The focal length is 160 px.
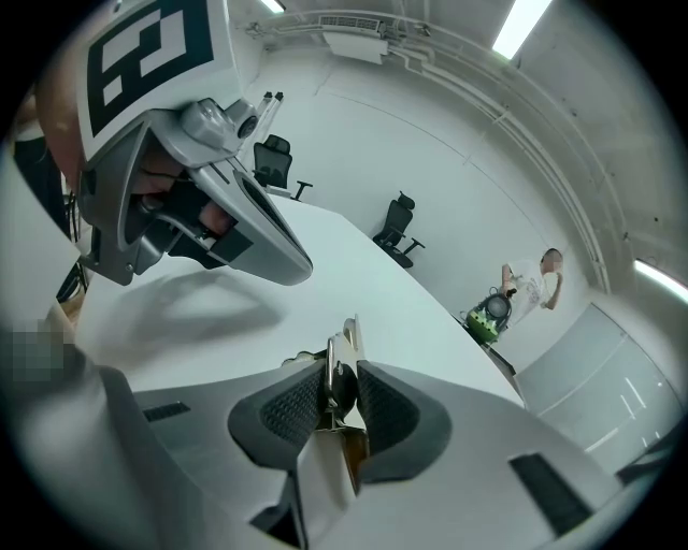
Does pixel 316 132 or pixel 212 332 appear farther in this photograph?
pixel 316 132

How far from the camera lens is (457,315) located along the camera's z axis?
245.6 cm

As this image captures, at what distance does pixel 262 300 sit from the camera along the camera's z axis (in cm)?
17.6

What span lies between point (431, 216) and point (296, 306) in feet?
7.916

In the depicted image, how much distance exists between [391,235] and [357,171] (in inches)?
43.86

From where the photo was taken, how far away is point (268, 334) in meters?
0.150

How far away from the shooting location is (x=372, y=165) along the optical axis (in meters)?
1.975

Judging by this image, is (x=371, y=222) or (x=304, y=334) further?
(x=371, y=222)

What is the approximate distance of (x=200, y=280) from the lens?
0.488ft

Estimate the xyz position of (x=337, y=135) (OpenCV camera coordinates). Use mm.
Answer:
(-103, -2088, 1906)

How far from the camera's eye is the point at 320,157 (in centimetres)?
210.9

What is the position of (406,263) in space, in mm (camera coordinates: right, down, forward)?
(829, -193, 2043)

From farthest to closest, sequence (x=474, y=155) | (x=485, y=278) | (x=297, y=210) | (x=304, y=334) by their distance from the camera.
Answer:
(x=485, y=278)
(x=474, y=155)
(x=297, y=210)
(x=304, y=334)

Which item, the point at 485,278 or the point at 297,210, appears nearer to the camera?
the point at 297,210

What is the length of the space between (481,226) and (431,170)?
104.7 cm

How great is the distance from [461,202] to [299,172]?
2486mm

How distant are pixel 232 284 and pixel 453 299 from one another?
2964mm

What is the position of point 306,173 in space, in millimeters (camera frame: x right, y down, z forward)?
(-593, -1676, 2276)

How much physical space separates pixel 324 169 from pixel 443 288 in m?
2.656

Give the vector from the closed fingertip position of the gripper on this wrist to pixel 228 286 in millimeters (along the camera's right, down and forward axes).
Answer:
(-127, -44, 58)

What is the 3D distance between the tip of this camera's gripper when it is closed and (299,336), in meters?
0.073

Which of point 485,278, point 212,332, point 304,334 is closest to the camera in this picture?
point 212,332

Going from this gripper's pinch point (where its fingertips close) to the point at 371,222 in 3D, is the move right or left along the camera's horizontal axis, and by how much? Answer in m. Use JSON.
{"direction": "right", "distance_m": 0.416}

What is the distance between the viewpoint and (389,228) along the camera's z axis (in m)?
1.820

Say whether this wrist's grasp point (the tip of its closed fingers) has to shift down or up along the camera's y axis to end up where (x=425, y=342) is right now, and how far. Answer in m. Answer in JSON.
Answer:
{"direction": "down", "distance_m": 0.063}

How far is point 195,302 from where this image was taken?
0.130 meters

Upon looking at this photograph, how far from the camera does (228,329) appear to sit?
132 millimetres
